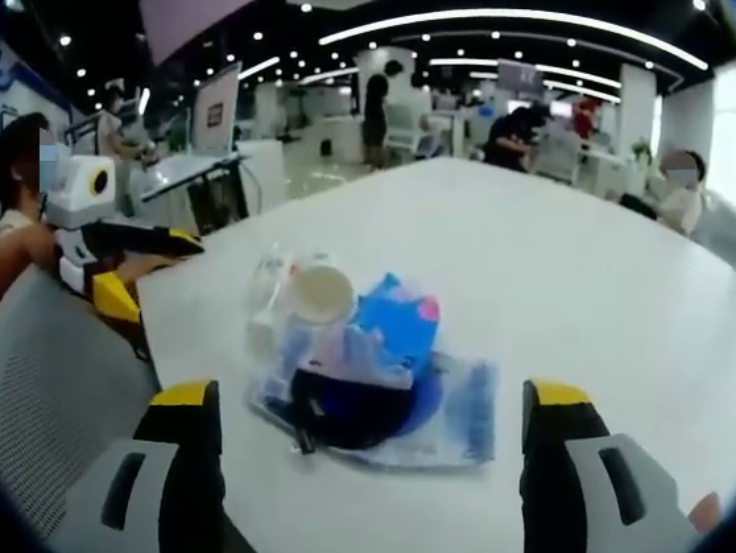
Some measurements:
> What's the depth to the point at 379,61, in centimeters?
362
> Would you say the point at 325,114 sits under 900 centimeters away from the camera?
Yes
> What's the depth to the point at 474,252, in centimeters?
44
> What's the z-distance of the point at 503,411 from the camera, in centimeters?
21
> Could you tell me how far apart the point at 325,114 and the point at 503,411 really are, in centimeters?
539
